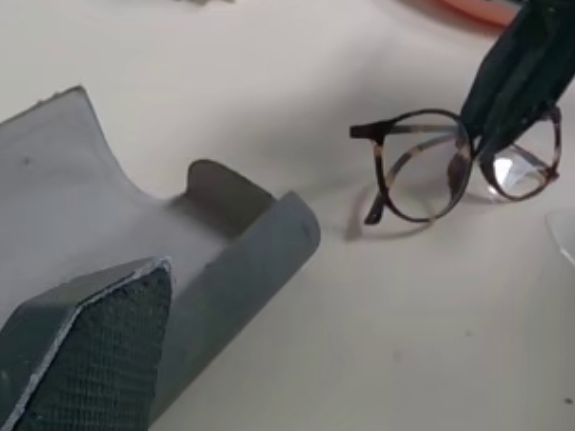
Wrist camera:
In camera coordinates, pixel column 141, row 295 has a depth of 95 millimeters.
The z-distance from the camera to pixel column 304, row 361 is 251 millimeters.
Comparing pixel column 454, row 430 and pixel column 528, row 183, the more distant object is pixel column 528, row 183.
In terms of distance to the camera, between pixel column 33, row 350 and pixel column 414, row 188 the larger belongs to pixel column 414, row 188.
Measured from the camera, pixel column 310, row 133 is 363 millimeters away.
